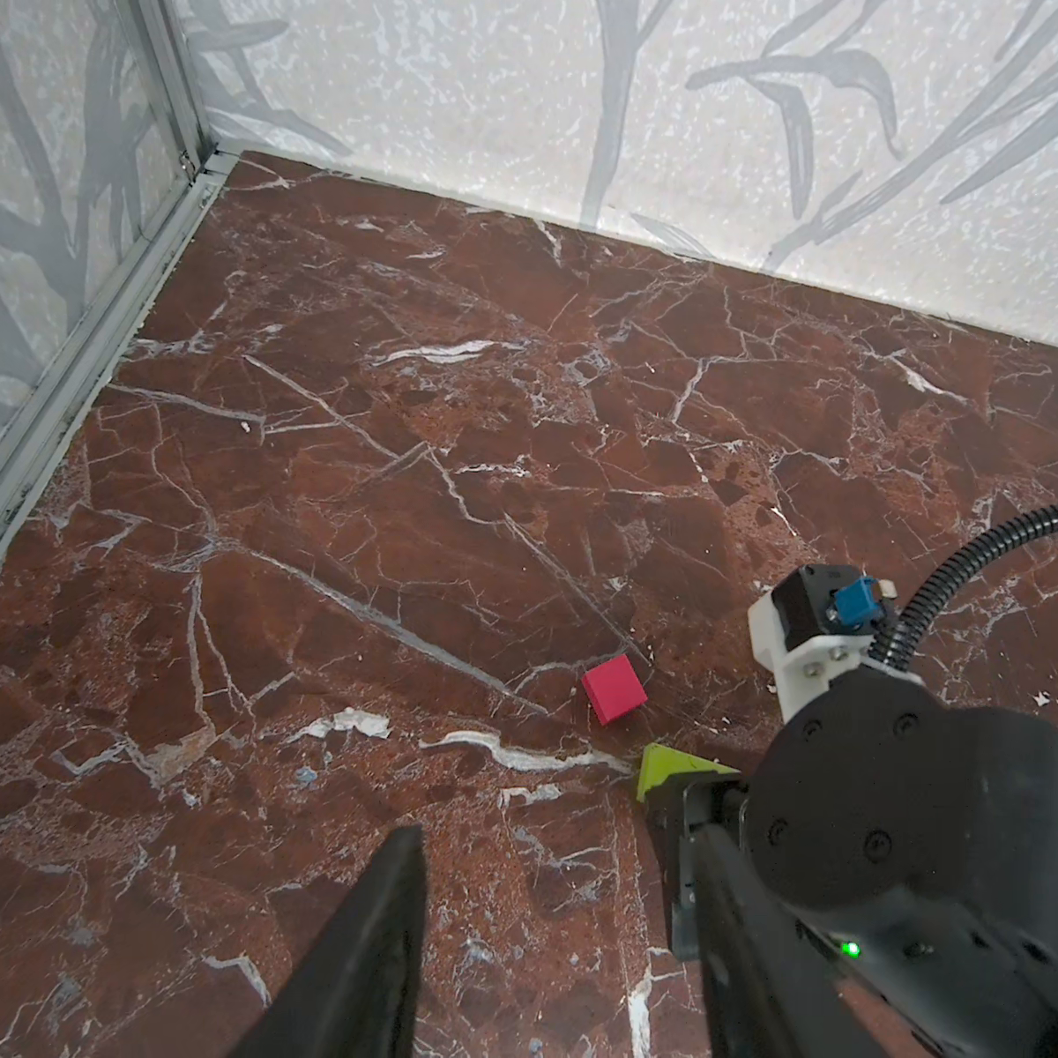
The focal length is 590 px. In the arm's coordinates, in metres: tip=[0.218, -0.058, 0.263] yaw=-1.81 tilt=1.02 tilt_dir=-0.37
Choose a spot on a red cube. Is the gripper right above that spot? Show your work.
Red cube: pixel (613, 685)
Where the gripper would land: (457, 897)
Gap right in the image ≈ 0.084 m
Gap up in the image ≈ 0.106 m
Image right, in the arm's axes = (cos(yaw), sin(yaw)) = (cos(-1.81), sin(-1.81)) = (-0.237, -0.972)
Image up, in the arm's axes = (-sin(yaw), cos(yaw)) = (0.972, -0.237)
Move = gap right * image right + gap up * image up = 0.084 * (-0.237, -0.972) + 0.106 * (0.972, -0.237) = (0.083, -0.107) m
Goal = tip + move = (0.218, -0.058) + (0.083, -0.107) = (0.301, -0.165) m
Length of the move = sqrt(0.083^2 + (-0.107)^2) = 0.135 m
Lined up (within 0.02 m)? 0.135 >= 0.02, so no
